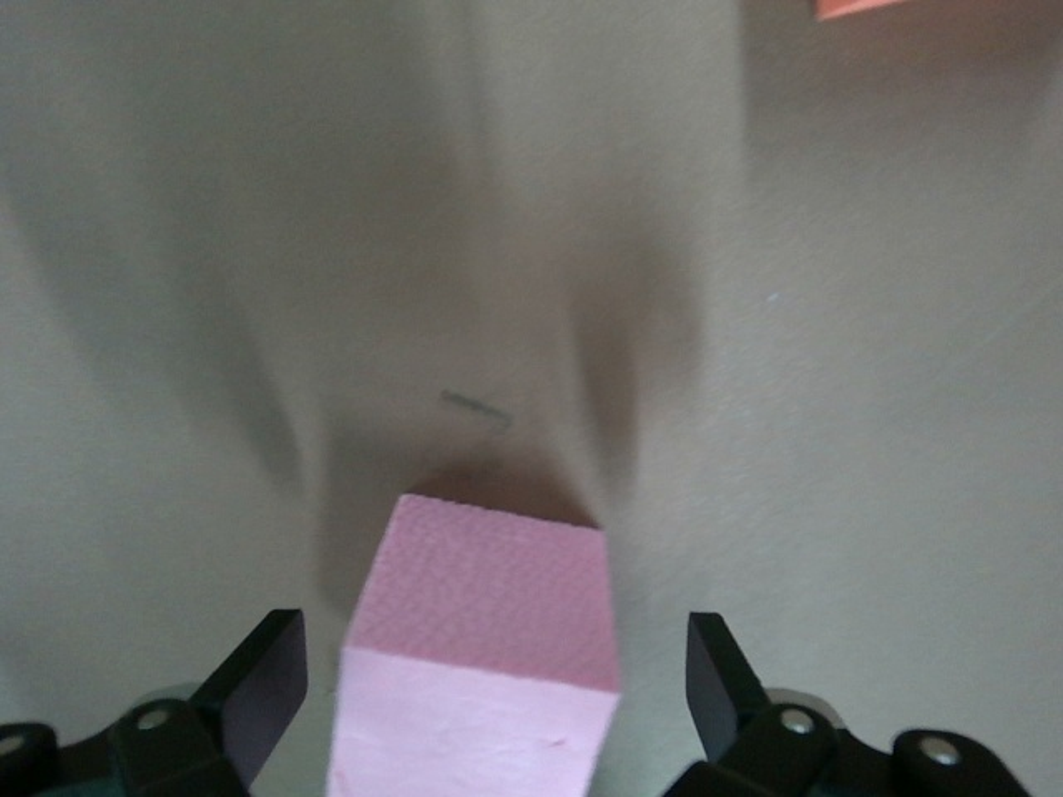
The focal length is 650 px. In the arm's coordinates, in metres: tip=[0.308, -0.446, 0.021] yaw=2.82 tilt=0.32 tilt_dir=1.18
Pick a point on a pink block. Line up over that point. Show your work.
Pink block: at (482, 666)
Spot straight below the gripper: (496, 648)
Error right in the picture ≈ 0.000 m
Error up in the picture ≈ 0.022 m, ignoring height (the point only appears below the landing spot because of the viewpoint)
Picture right, in the arm's axes = (cos(yaw), sin(yaw)) = (cos(2.82), sin(2.82)) = (-0.949, 0.316)
Picture up, in the arm's axes = (-sin(yaw), cos(yaw)) = (-0.316, -0.949)
Move = error right × picture right + error up × picture up = 0.000 × (-0.949, 0.316) + 0.022 × (-0.316, -0.949) = (-0.007, -0.021) m
New position = tip + move = (0.308, -0.446) + (-0.007, -0.021) = (0.301, -0.467) m
Length of the move = √((-0.007)² + (-0.021)²) = 0.022 m
Lined up before moving (within 0.02 m)? 0.022 ≥ 0.02, so no
